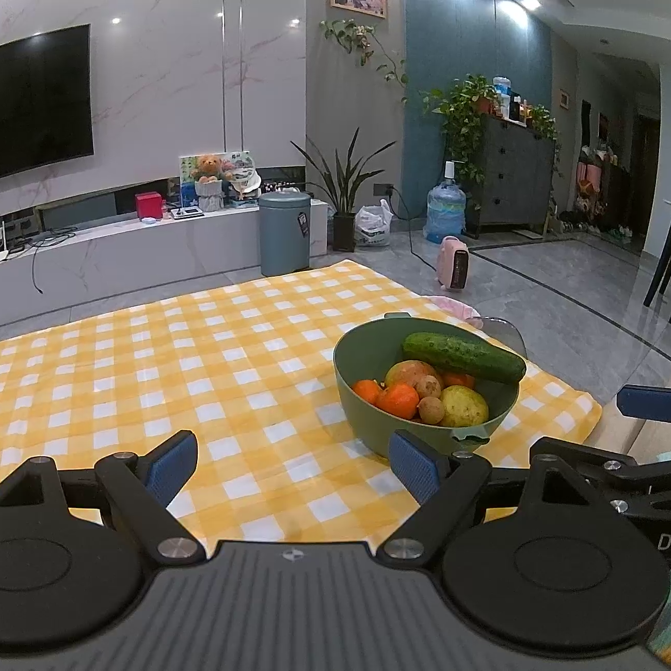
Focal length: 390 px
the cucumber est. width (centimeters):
3.4
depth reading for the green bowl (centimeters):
33.5
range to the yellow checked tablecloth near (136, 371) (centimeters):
50.6
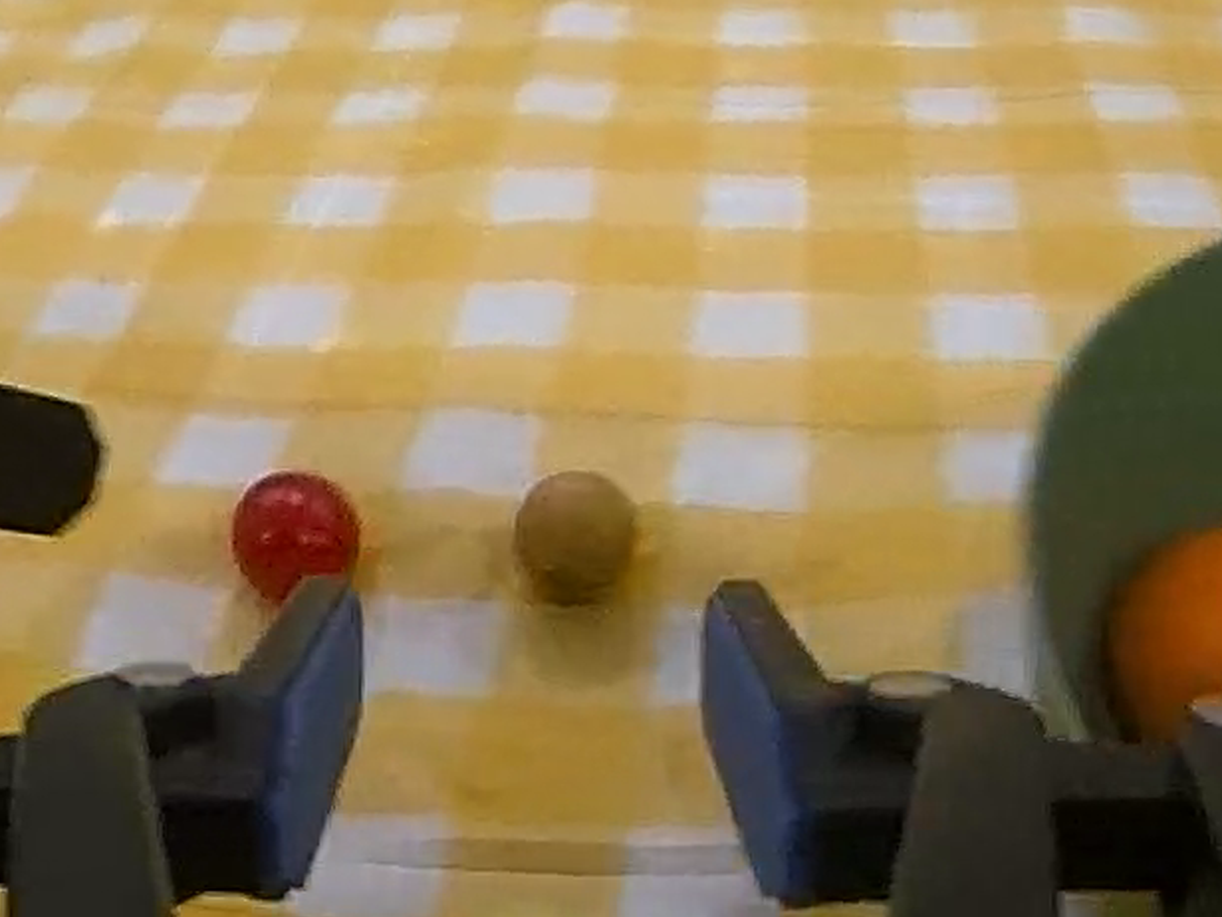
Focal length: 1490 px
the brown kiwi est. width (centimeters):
2.7
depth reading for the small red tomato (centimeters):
31.4
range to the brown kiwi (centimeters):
30.4
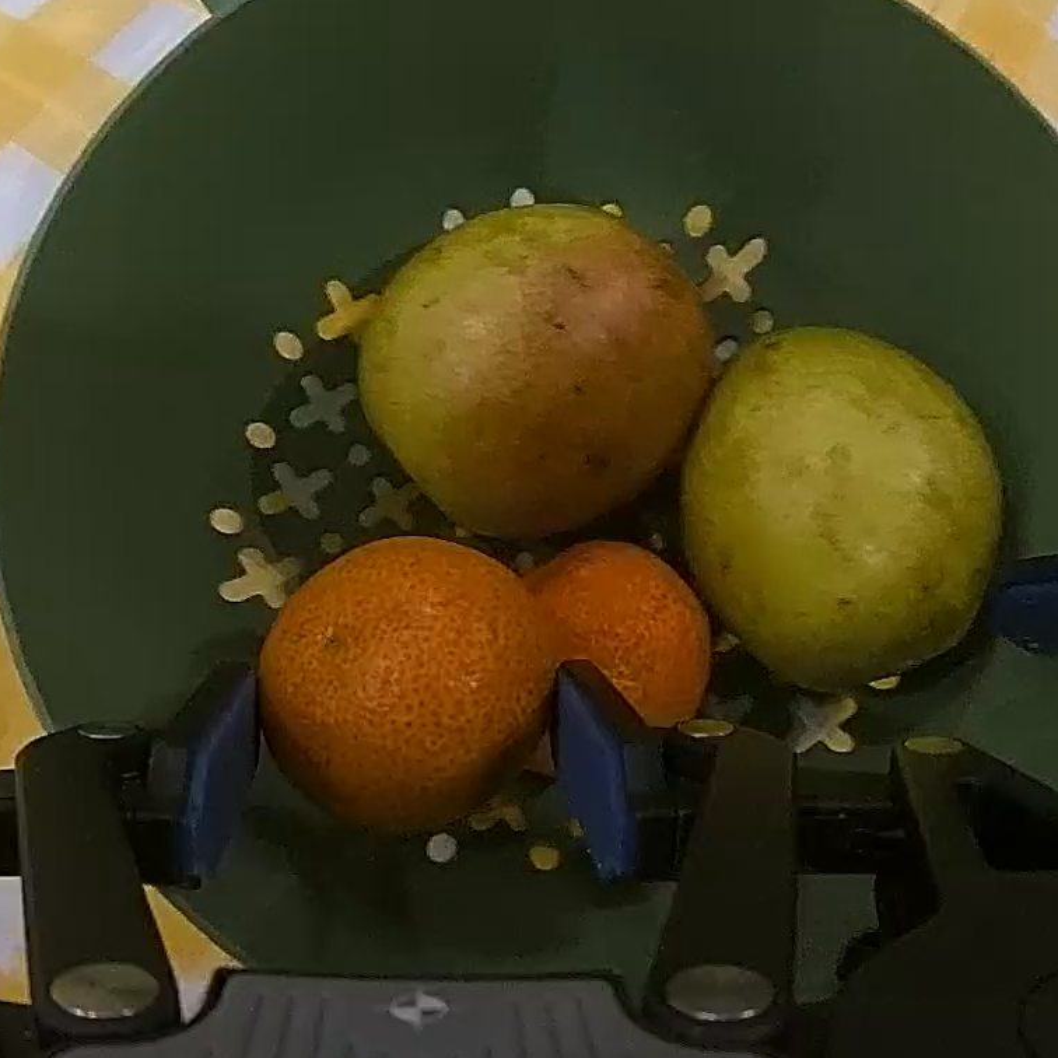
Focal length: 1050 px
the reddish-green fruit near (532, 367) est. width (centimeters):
6.4
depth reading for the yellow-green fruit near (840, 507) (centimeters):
16.5
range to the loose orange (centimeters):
17.5
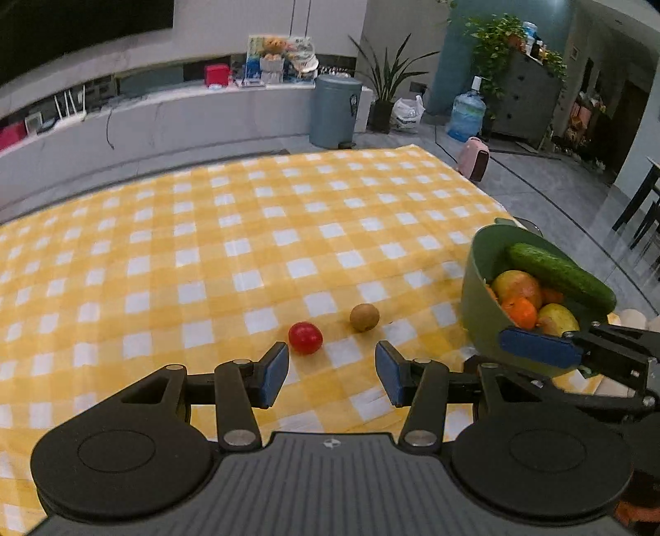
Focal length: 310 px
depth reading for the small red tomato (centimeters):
26.5
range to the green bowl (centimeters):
25.7
